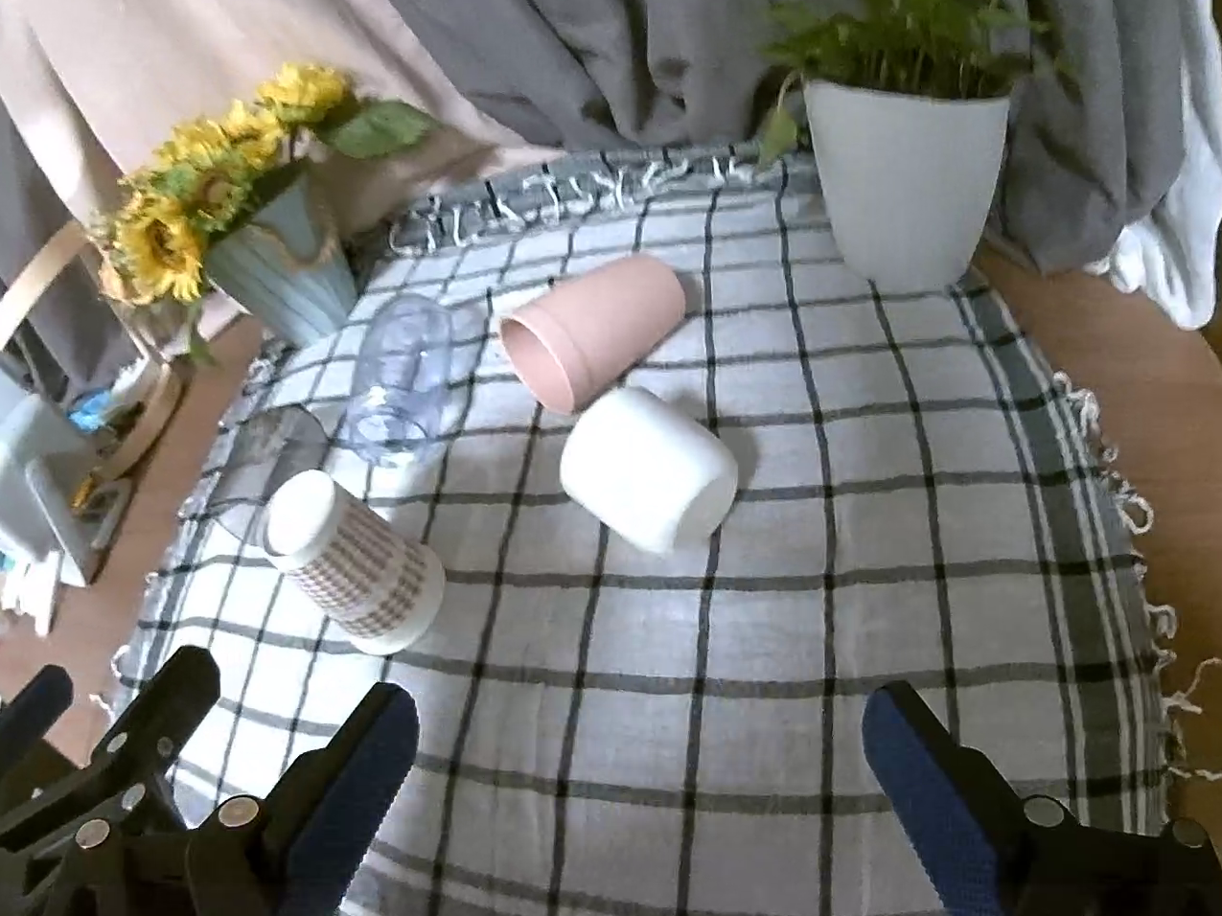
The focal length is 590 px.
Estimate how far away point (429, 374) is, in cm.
36.4
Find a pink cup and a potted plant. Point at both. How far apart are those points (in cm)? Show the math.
Pink cup: pixel (595, 325), depth ≈ 32.7 cm
Potted plant: pixel (905, 79), depth ≈ 25.7 cm
Offset in the image plane ≈ 24.5 cm
Depth offset = 32.7 - 25.7 = 7.0 cm
Straight-line distance = √(offset in the image plane² + depth offset²) = √(24.5² + 7.0²) = 25.5 cm
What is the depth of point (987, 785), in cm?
7.3
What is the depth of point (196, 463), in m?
0.475
